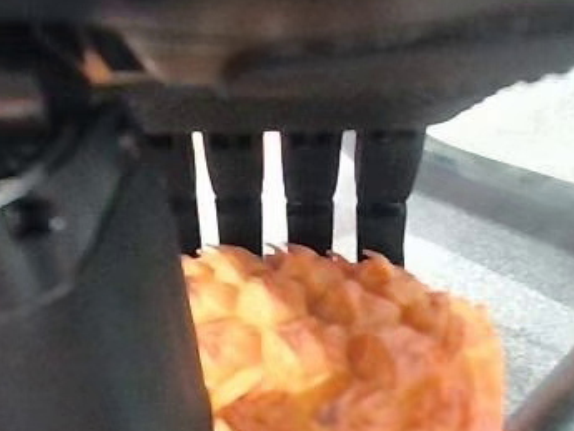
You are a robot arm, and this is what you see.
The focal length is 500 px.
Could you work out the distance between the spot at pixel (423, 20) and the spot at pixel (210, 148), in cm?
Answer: Going straight from the spot at pixel (423, 20) to the spot at pixel (210, 148) covers 6.2 centimetres.
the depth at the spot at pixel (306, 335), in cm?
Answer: Measured from the camera, the spot at pixel (306, 335) is 9.2 centimetres away.
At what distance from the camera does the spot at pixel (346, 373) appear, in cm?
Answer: The distance from the camera to the spot at pixel (346, 373) is 8.9 centimetres.
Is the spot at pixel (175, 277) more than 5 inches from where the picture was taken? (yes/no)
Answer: No.
